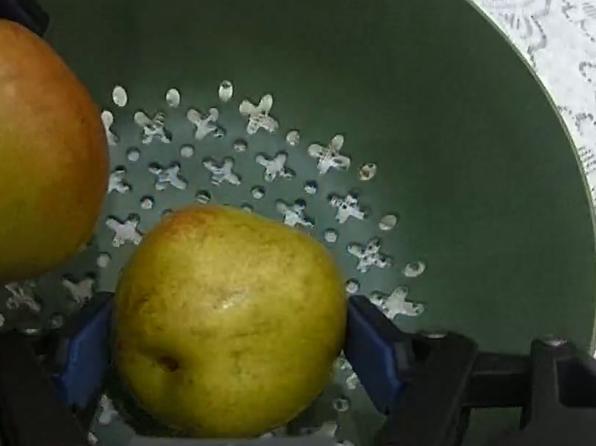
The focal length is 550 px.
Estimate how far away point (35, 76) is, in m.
0.110
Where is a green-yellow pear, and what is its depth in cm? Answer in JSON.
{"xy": [231, 308], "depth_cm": 11.1}
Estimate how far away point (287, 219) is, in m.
0.191
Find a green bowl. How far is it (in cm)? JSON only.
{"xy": [271, 60], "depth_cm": 19.0}
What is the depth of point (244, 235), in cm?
12.6
